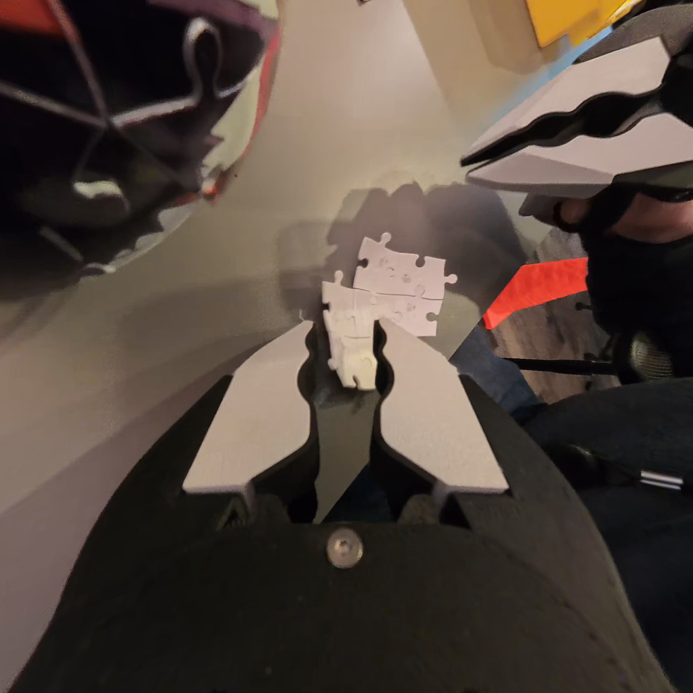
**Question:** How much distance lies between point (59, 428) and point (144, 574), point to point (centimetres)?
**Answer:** About 8.4 centimetres.

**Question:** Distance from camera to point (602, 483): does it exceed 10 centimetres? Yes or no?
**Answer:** Yes.

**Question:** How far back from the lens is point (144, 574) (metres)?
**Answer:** About 0.049 metres.

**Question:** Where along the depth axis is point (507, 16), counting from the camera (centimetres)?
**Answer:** About 26.6 centimetres.

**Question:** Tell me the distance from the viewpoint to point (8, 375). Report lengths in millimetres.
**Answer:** About 94 millimetres.

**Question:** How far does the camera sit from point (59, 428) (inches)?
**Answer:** About 4.0 inches.

